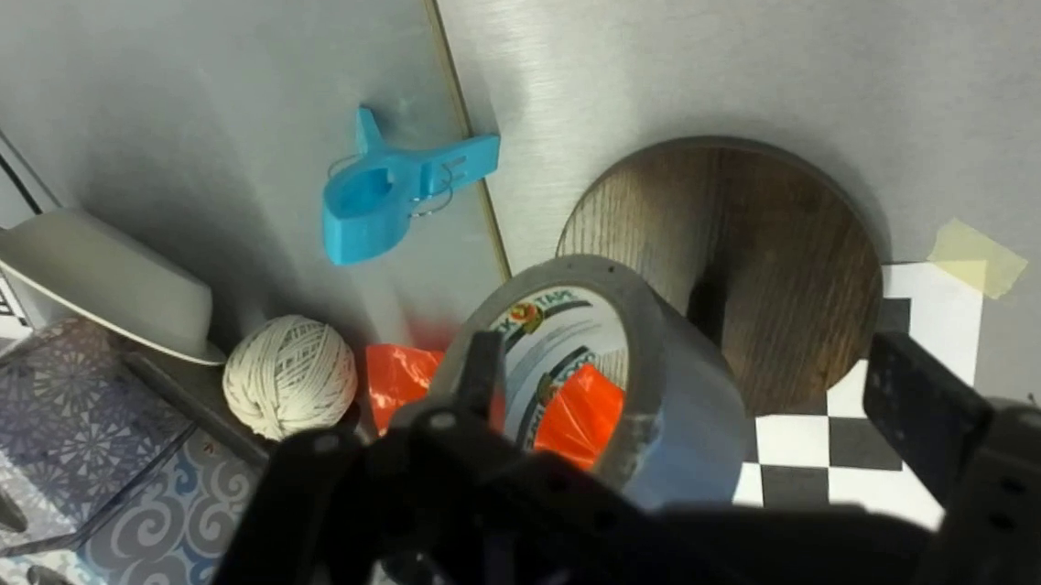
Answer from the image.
Question: If the camera image were flipped horizontally, on which side of the blue clip would the tape appear, right or left?
A) left
B) right
Answer: A)

Question: In a left-right mirrored copy of this photo, which side shows the tape, right or left?
A) left
B) right
Answer: A)

